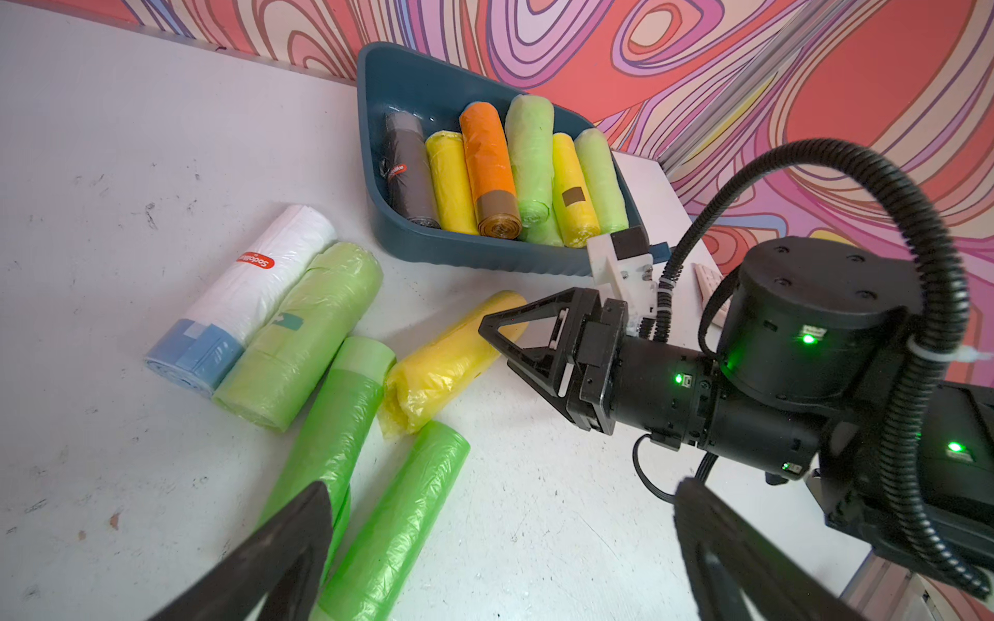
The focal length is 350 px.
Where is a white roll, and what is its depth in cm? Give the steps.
Location: (258, 280)
Edges: (219, 278), (268, 317)
Size in the image = sqrt((268 - 219)**2 + (317 - 278)**2) = 63 px
Real size ~ 4.1 cm
Distance from the camera = focal length * real size / size in the image = 350 * 4.1 / 63 = 22.8 cm
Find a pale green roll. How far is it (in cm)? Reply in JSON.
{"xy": [307, 333], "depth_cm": 23.8}
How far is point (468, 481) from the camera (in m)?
0.290
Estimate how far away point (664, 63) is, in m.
0.593
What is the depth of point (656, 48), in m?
0.565
